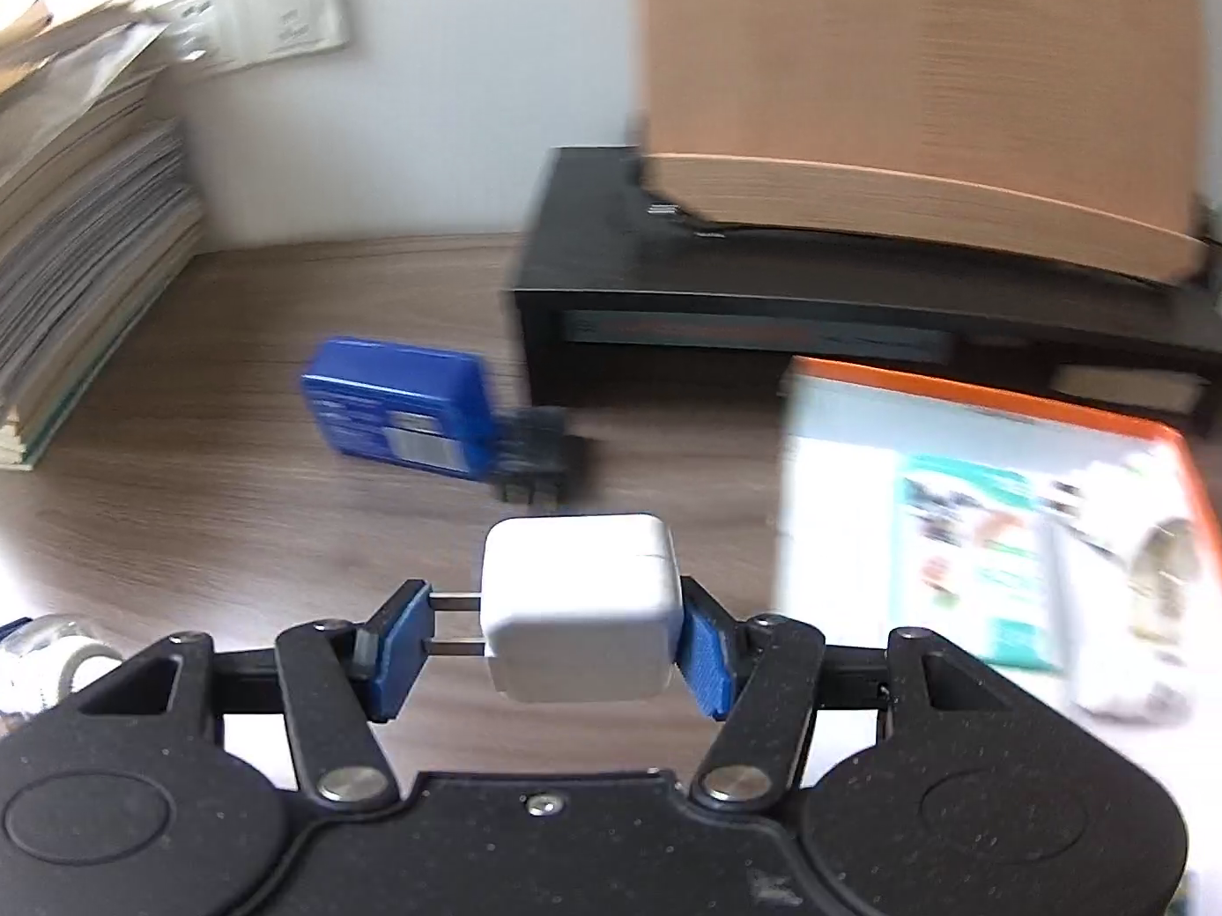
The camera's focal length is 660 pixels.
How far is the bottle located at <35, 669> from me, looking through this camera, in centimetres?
12.3

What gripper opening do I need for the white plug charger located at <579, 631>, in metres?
0.036

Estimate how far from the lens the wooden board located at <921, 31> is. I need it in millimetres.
255

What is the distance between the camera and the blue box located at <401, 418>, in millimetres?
297

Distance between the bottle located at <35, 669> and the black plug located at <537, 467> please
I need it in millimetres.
219

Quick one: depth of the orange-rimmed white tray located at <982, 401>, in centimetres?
27.0

